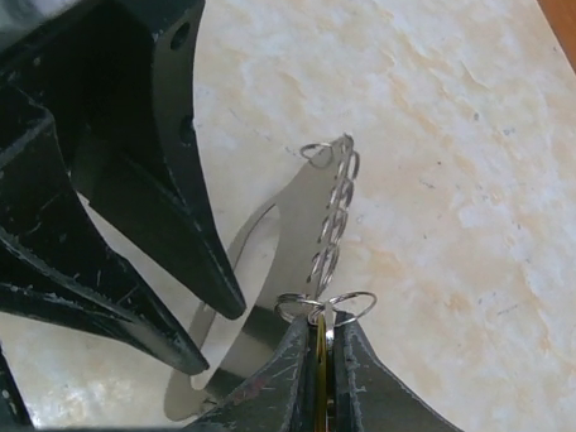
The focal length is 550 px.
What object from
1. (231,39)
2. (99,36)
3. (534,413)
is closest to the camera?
(99,36)

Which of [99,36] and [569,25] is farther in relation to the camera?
[569,25]

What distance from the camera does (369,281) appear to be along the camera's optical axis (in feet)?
0.939

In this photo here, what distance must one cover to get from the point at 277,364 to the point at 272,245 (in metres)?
0.174

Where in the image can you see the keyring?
[269,240]

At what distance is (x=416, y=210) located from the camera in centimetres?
31.1

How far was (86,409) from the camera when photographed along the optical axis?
9.03 inches

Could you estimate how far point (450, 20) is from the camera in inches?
14.81

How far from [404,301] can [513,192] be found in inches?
4.41

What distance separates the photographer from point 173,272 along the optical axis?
8.10 inches

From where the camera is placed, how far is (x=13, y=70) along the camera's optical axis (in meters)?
0.112

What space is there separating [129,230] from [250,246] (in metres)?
0.085

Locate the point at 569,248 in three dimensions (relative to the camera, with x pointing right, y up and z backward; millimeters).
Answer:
(180, -20, -333)

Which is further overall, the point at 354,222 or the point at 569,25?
the point at 569,25

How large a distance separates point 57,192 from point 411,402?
0.295 ft

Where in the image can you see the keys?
(320, 423)

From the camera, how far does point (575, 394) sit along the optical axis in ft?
0.966

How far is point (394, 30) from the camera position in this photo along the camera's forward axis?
35.7 centimetres

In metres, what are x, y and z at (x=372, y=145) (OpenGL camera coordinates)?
(0.049, 0.041, -0.319)
